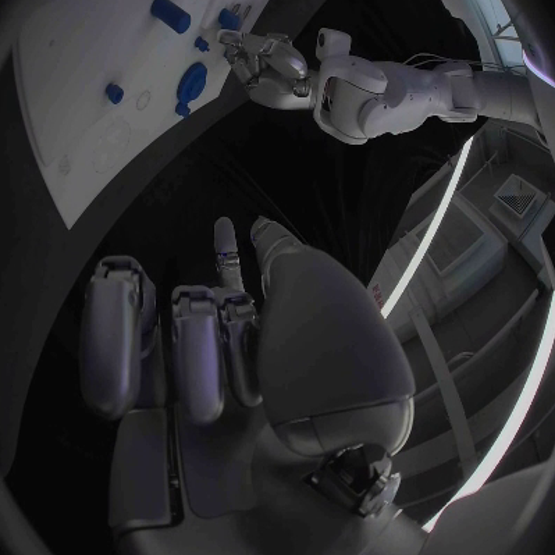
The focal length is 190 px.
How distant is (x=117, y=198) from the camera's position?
0.243 meters

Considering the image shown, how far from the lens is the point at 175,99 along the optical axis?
218 mm

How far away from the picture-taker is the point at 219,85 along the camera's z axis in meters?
0.316

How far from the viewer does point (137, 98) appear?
0.463 feet

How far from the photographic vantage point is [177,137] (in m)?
0.326

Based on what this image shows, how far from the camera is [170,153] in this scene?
1.147 feet

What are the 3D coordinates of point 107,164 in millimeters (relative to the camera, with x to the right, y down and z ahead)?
(-220, -116, 165)

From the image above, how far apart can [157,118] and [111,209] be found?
0.151 meters

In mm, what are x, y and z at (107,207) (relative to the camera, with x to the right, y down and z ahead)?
(-283, -91, 226)

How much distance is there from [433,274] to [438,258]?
187mm

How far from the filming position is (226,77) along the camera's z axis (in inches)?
12.32

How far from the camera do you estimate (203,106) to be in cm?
33.6

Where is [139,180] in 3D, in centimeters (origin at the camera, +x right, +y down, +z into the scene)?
(-27.1, -15.3, 28.9)

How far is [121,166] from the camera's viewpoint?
19.7 cm
